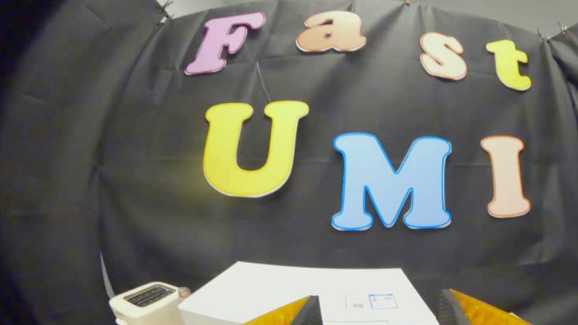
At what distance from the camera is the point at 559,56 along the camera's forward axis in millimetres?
576

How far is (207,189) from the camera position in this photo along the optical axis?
2.499 ft

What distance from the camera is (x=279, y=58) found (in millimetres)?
857

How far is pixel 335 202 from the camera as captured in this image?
70.7cm

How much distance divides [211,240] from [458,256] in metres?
0.74

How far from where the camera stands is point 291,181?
2.420 feet

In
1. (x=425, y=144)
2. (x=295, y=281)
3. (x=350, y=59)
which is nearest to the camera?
(x=295, y=281)

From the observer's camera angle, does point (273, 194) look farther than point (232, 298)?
Yes

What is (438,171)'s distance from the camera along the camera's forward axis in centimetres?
65.8

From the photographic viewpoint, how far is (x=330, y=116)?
769 millimetres

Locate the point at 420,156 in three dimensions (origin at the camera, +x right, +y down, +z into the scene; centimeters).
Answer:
(37.9, -2.6, 67.8)

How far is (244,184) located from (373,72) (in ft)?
1.86

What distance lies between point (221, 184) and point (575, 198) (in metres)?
1.20

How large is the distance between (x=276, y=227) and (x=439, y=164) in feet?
1.71

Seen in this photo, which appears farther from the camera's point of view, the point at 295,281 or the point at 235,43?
the point at 235,43

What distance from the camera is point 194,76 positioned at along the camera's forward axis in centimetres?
89.2

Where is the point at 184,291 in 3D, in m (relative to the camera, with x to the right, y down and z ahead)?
(-0.275, 0.318, 0.502)

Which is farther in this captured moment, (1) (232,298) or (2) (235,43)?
(2) (235,43)

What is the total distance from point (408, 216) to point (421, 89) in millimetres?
471

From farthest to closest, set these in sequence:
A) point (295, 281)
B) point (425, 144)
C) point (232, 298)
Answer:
1. point (425, 144)
2. point (295, 281)
3. point (232, 298)

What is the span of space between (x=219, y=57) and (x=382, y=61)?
60.5 centimetres

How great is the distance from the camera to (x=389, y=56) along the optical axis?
30.55 inches

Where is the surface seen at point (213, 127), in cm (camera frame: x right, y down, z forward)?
(-25.2, -12.9, 81.3)
